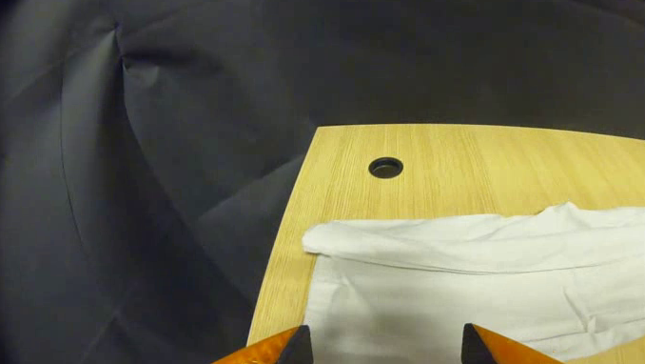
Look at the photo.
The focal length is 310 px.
<question>What's the straight distance from the spot at <295, 211> over to the bench at pixel <518, 151>? (in cm)</question>
<answer>40.4</answer>
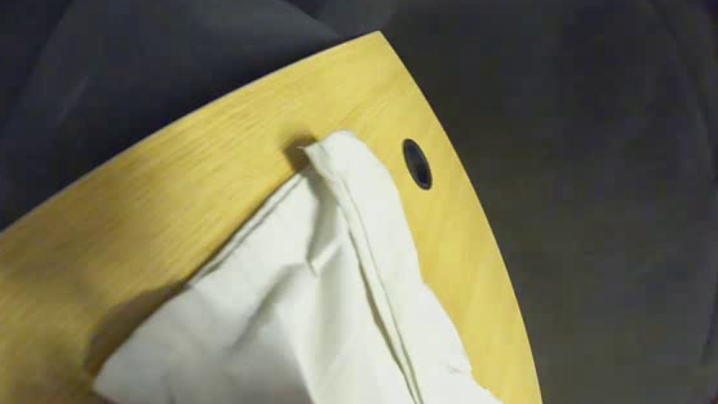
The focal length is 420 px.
<question>What's the straight distance from the spot at <471, 12> over to the spot at <559, 349>? (in cm)</question>
<answer>56.7</answer>
